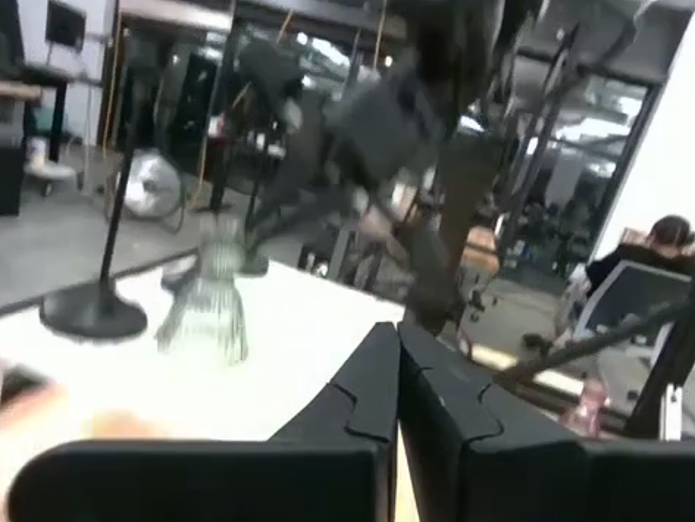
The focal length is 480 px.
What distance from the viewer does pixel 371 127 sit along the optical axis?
0.905ft

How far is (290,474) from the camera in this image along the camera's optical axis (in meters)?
0.04

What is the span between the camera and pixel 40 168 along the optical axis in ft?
11.49

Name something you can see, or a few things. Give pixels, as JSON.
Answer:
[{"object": "glass holder", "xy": [207, 302]}]

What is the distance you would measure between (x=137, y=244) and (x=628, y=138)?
3394 mm

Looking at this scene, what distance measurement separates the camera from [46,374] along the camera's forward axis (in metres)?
0.29

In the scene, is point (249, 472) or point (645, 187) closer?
point (249, 472)

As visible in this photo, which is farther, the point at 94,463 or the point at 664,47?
the point at 664,47

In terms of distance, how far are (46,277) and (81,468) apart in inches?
107.98

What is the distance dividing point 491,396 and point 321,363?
1.036ft

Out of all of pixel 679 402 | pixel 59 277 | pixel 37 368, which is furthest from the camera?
pixel 59 277

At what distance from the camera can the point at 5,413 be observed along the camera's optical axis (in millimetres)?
473

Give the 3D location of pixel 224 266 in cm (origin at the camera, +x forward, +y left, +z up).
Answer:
(32.3, 8.3, -0.4)

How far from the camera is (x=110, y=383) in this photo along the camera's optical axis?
288 millimetres

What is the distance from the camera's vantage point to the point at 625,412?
0.75 metres

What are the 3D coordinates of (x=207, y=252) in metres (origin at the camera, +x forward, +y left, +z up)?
(0.318, 0.093, 0.006)

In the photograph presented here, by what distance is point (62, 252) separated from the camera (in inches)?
104.90

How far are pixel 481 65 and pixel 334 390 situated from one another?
27.1 centimetres
